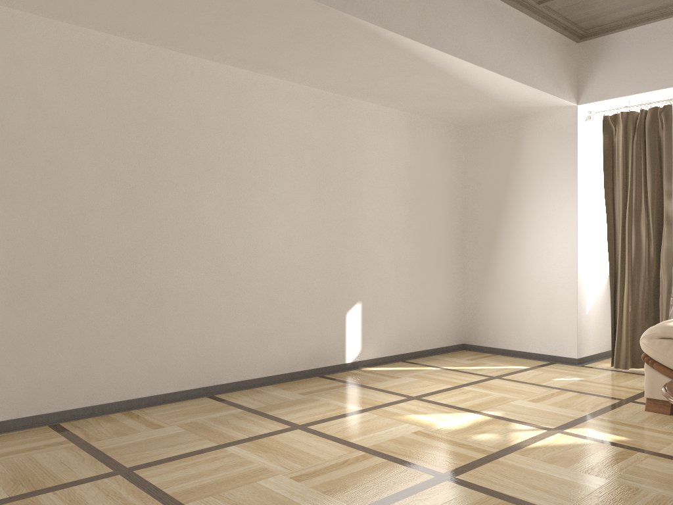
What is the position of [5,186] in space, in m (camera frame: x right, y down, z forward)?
(-1.79, -0.36, 3.16)

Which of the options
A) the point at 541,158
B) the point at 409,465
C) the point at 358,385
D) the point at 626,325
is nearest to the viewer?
the point at 409,465

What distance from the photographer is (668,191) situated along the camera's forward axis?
472 centimetres

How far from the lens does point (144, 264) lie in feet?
12.1

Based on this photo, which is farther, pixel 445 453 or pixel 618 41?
pixel 618 41

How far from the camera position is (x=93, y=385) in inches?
137

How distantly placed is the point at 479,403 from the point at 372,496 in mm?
1678

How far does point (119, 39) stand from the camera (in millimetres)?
3587

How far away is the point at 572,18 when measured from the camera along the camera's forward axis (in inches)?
187

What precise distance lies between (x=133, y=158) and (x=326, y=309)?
193 cm

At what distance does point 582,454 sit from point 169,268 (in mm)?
2633

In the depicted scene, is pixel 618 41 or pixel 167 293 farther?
pixel 618 41

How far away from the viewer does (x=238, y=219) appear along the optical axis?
4169 millimetres

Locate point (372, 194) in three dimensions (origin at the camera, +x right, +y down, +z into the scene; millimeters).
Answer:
(320, -511, 5117)

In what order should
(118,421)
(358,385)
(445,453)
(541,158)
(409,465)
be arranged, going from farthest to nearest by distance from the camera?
1. (541,158)
2. (358,385)
3. (118,421)
4. (445,453)
5. (409,465)

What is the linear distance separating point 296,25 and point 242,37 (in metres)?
0.40

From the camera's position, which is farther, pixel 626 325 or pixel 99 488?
pixel 626 325

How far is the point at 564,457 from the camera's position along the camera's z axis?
2779 mm

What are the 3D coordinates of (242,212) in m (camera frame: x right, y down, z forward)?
(-0.67, -0.29, 4.19)

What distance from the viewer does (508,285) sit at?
5.65 metres

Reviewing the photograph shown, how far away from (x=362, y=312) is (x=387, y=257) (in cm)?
57

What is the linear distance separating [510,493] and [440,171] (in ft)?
12.7

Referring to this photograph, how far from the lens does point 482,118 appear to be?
18.6 ft
